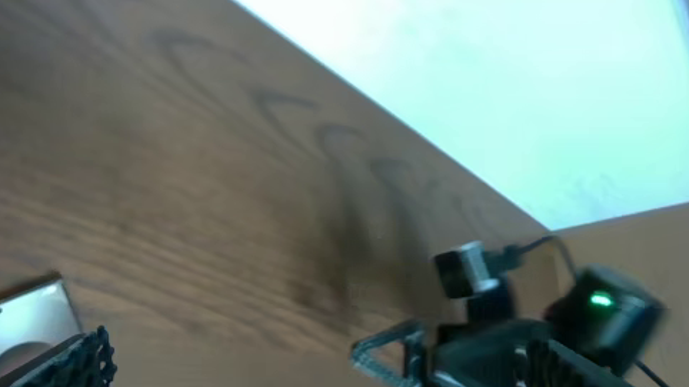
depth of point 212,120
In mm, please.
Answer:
Approx. 447 mm
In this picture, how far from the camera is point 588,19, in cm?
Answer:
Approx. 53.8 cm
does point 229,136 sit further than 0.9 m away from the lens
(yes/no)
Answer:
No
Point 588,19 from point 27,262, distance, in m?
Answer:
Approx. 0.595 m
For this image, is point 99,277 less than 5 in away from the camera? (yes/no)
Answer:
No
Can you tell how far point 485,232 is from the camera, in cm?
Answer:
Approx. 86.4 cm
